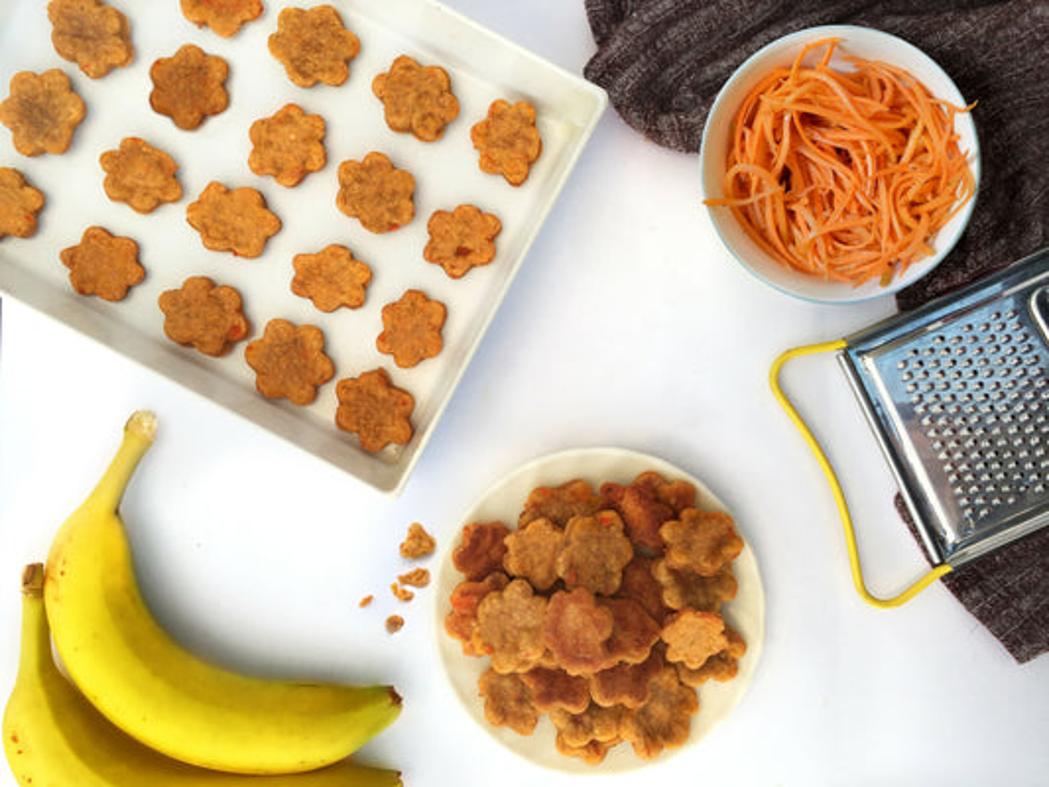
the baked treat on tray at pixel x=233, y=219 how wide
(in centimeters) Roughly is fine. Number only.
4
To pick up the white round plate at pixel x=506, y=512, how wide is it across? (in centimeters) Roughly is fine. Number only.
16
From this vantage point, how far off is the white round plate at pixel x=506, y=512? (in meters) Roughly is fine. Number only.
0.63
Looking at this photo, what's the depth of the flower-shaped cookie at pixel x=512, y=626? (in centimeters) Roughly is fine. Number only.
60
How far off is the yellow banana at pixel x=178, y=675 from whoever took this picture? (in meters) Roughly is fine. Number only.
0.62
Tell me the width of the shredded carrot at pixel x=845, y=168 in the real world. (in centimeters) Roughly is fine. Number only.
11
